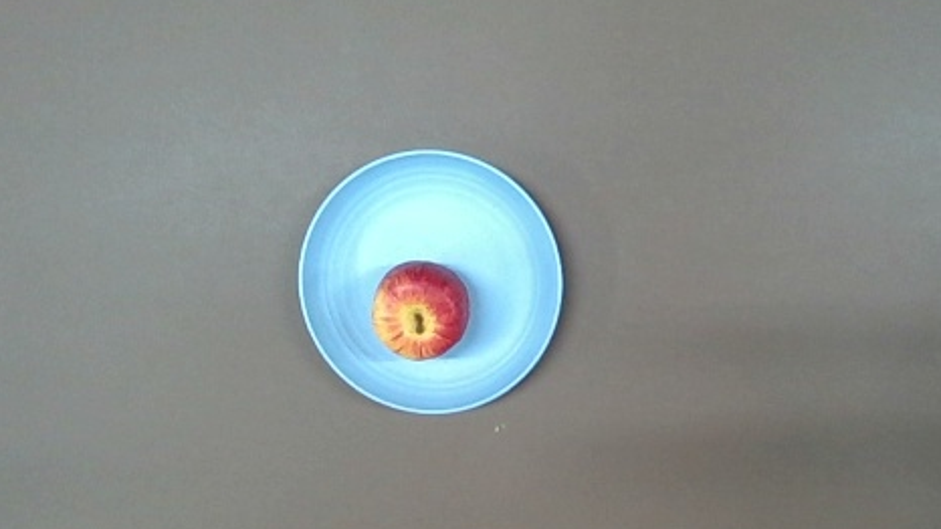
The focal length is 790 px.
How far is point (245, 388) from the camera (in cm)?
62.6
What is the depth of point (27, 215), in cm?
60.1
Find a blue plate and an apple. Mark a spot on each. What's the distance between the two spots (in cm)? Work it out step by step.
Blue plate: pixel (425, 204), depth ~ 59.7 cm
Apple: pixel (421, 299), depth ~ 55.3 cm
Gap across the image ~ 7.7 cm
Depth gap = 59.7 - 55.3 = 4.4 cm
Distance = sqrt(gap across the image**2 + depth gap**2) = sqrt(7.7**2 + 4.4**2) = 8.9 cm
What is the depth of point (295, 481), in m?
0.640
